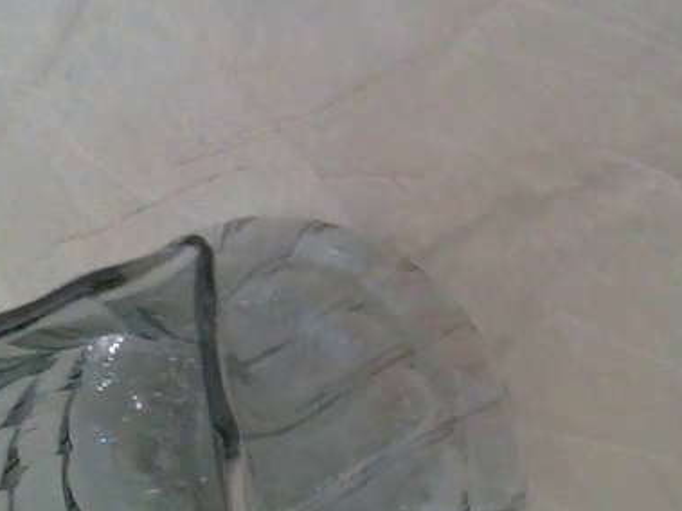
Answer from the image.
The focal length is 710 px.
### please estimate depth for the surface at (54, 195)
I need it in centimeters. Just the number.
19.9

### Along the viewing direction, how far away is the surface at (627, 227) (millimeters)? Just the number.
147

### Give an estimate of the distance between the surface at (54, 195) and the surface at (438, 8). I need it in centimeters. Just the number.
11.4

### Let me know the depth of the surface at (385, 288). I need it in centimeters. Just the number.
16.4

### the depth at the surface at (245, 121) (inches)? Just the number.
7.0

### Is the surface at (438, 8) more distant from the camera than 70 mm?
yes

